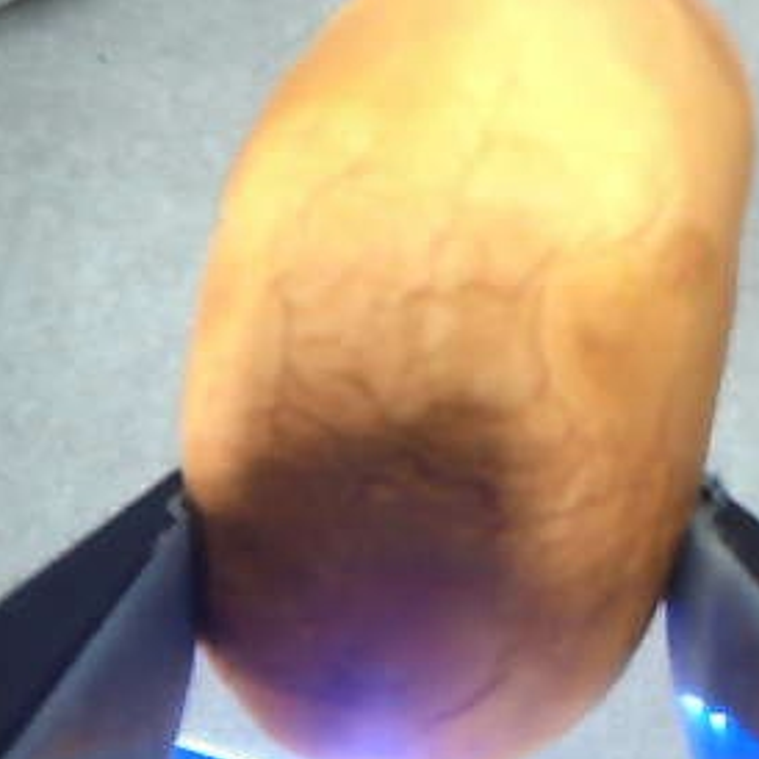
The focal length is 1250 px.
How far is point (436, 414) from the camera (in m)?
0.107
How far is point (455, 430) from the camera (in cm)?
10.7
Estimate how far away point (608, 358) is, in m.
0.107
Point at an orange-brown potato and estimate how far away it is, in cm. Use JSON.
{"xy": [463, 325], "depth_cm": 10.5}
